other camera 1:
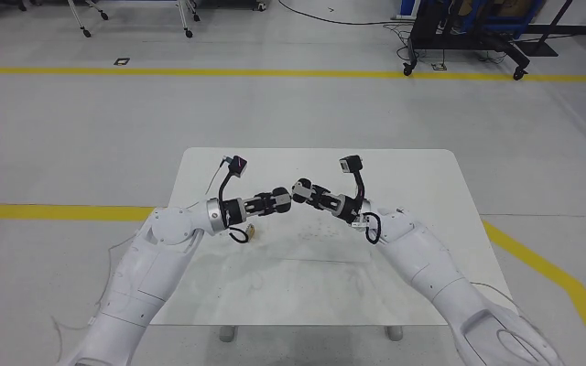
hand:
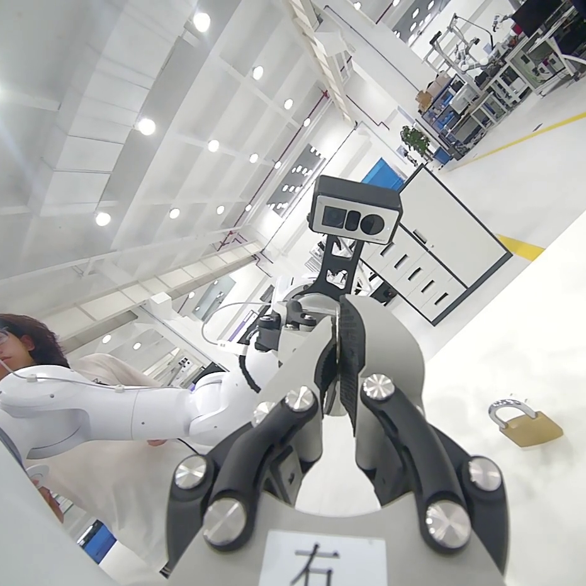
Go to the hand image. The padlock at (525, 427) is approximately 0.055 m in width.
